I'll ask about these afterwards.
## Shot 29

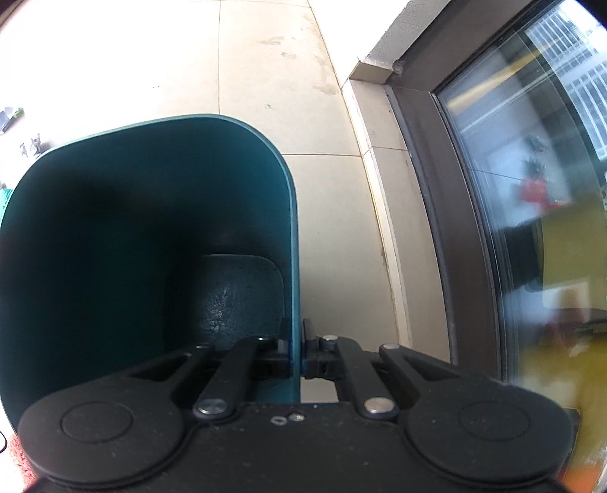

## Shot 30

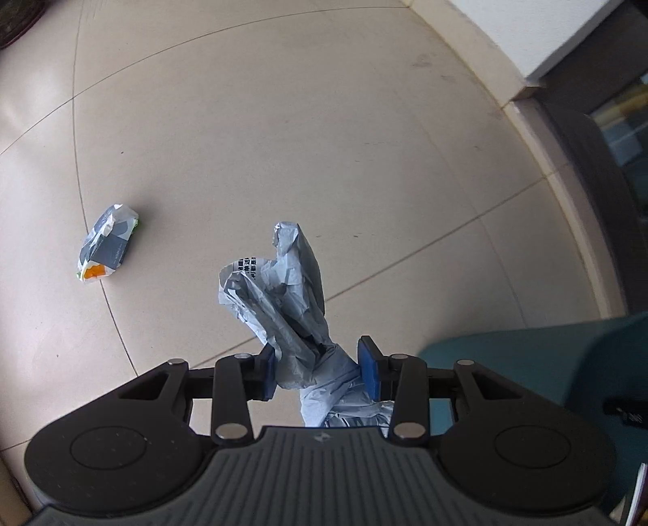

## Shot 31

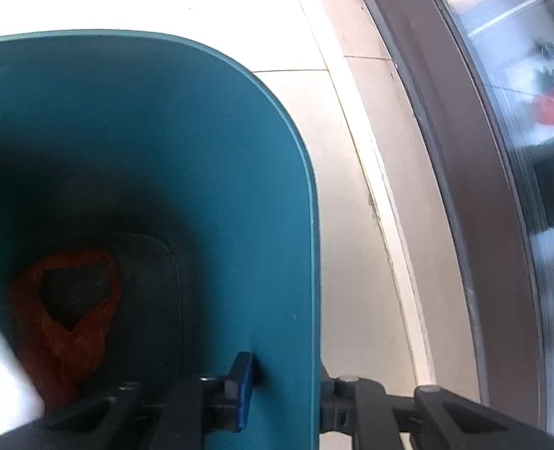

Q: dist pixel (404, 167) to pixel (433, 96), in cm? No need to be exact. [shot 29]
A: approximately 17 centimetres
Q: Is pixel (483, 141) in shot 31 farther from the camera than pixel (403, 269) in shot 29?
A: no
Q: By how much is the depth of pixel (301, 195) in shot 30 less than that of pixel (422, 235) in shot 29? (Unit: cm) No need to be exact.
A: 12 centimetres
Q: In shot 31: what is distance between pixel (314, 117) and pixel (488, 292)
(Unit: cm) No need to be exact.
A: approximately 33 centimetres
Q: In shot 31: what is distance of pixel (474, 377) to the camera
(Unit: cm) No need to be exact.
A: approximately 51 centimetres
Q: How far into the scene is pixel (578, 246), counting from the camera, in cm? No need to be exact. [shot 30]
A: approximately 54 centimetres
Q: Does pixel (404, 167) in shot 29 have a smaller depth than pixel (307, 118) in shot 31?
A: no
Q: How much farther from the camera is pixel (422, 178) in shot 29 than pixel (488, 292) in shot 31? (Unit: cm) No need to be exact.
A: 9 centimetres
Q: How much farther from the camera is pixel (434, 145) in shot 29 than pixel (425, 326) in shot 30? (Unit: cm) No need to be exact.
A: 7 centimetres
